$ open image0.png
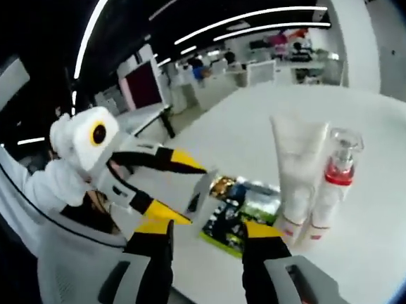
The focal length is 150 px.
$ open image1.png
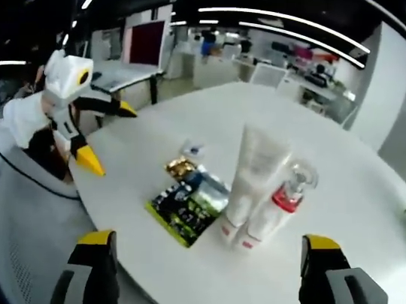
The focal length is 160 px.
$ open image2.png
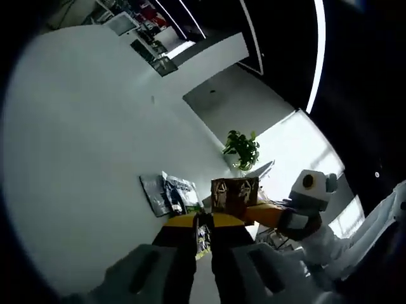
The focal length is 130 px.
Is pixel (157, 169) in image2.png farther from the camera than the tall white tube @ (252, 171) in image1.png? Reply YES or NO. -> YES.
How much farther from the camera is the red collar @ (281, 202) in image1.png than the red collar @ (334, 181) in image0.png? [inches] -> 2.3 in.
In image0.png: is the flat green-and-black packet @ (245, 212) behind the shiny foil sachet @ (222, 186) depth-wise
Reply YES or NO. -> NO.
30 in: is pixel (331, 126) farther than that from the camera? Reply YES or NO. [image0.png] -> NO.
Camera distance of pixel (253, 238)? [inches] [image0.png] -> Around 2.9 in.
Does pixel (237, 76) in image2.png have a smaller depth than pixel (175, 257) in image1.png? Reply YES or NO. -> NO.
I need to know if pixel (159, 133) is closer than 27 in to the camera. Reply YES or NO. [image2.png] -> YES.
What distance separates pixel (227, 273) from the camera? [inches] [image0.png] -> Around 6.7 in.
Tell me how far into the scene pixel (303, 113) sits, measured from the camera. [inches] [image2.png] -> Around 92.7 in.
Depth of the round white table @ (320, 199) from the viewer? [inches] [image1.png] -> Around 12.4 in.
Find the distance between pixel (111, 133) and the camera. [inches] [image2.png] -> Around 6.5 in.
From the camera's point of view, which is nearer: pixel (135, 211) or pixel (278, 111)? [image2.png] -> Pixel (135, 211).
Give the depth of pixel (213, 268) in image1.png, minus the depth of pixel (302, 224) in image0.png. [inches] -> 2.9 in.
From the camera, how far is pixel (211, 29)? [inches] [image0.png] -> Around 125.9 in.
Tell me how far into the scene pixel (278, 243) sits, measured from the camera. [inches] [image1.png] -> Around 9.3 in.
